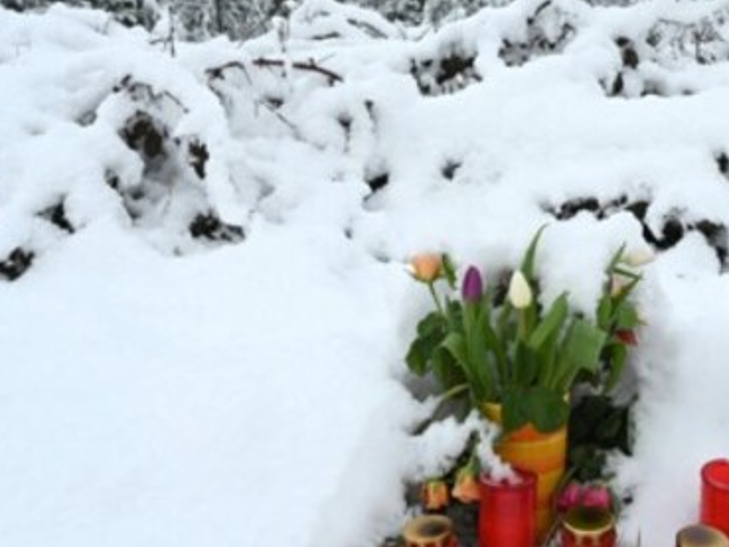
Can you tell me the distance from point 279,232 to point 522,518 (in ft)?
4.78

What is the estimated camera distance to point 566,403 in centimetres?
171

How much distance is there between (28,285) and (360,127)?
1304 millimetres

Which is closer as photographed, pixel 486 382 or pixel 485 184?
pixel 486 382

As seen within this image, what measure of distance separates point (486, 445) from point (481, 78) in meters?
2.37

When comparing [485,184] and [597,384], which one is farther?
[485,184]

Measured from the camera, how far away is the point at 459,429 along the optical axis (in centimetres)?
177

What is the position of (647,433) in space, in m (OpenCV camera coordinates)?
(0.64, 0.36, 1.82)

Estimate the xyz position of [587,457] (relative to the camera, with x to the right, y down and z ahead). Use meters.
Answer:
(0.50, 0.41, 1.82)

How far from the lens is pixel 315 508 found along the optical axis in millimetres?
1639

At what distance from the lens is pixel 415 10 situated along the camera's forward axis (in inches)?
817

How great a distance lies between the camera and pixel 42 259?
2765 millimetres

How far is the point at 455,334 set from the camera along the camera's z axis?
1746 millimetres

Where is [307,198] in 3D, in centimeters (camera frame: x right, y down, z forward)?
(-19, -27, 300)

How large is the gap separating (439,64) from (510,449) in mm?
2469

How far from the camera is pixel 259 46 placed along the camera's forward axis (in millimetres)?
3543

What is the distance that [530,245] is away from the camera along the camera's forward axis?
6.08ft

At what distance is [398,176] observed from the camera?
3.22m

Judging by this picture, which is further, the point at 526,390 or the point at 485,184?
the point at 485,184

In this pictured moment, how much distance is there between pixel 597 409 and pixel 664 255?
0.94 meters

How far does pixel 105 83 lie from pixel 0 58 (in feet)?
2.55
